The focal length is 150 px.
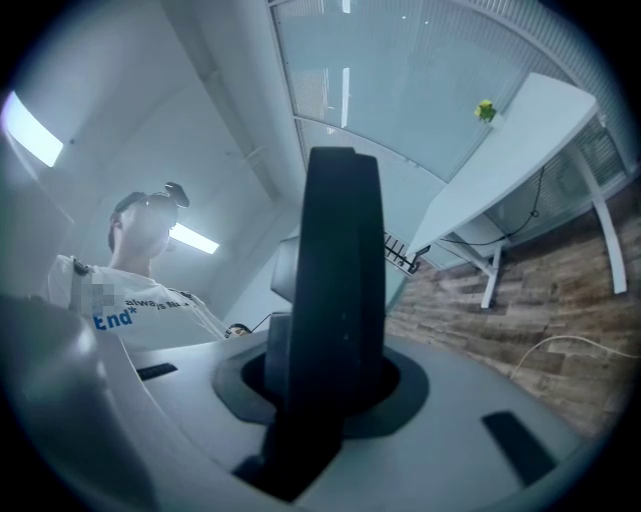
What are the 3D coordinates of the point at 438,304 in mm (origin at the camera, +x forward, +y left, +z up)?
(1434, -1354, -596)

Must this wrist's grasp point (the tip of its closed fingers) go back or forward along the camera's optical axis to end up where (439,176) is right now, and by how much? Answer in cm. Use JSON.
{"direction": "forward", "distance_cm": 73.8}

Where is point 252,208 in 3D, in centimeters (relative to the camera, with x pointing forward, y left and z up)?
(265.5, 126.8, 83.6)

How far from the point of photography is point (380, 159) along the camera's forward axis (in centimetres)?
104.6

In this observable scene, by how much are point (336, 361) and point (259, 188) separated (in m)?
2.977

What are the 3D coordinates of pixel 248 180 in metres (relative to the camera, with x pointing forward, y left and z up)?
(2.258, 1.194, 1.212)

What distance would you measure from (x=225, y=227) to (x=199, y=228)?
46.4cm

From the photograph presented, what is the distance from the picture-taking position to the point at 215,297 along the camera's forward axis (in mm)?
2810

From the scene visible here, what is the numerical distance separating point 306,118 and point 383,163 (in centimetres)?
74.9

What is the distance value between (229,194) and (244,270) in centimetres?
149.4

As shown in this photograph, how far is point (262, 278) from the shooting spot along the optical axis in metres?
2.766

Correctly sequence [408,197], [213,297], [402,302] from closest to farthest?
[408,197], [402,302], [213,297]

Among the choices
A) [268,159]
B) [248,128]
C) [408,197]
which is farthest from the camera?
[268,159]

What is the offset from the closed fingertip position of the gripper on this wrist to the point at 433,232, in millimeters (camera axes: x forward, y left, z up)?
(611, -628, 165)

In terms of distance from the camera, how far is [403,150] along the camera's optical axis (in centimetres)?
86.3

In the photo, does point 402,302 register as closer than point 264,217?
Yes

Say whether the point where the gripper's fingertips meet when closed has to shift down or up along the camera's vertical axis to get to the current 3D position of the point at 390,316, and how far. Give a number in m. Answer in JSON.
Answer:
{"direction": "down", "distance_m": 1.081}

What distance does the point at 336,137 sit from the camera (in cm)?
108.2

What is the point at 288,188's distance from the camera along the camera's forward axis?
2411mm

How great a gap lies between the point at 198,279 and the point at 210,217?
1178 millimetres

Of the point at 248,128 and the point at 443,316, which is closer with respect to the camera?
the point at 443,316

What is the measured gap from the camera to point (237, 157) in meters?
1.875

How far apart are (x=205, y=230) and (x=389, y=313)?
133.34 inches

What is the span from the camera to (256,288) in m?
2.736

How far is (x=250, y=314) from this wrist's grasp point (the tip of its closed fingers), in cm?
306.5

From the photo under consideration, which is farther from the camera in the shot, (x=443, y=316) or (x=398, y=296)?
(x=398, y=296)

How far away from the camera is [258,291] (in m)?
2.709
